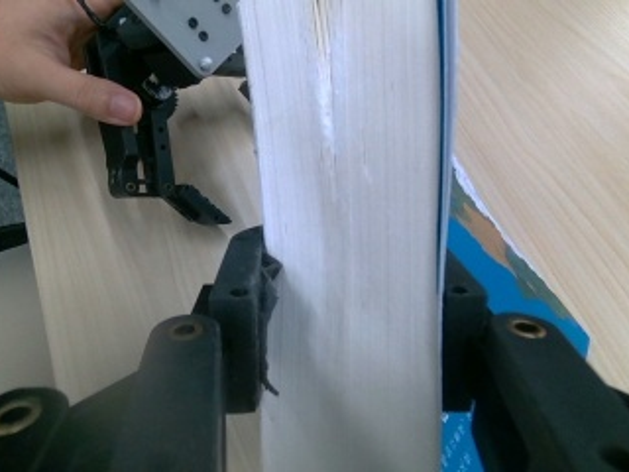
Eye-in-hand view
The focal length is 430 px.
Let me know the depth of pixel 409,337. Around 8 centimeters.
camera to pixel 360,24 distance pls Around 8 centimeters.
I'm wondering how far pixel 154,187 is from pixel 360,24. Around 20 centimeters.
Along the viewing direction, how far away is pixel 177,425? Around 5 centimeters.
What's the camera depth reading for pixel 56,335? Around 25 centimeters.
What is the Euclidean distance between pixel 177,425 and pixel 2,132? Around 136 centimeters.
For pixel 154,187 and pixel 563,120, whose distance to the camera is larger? Pixel 563,120.
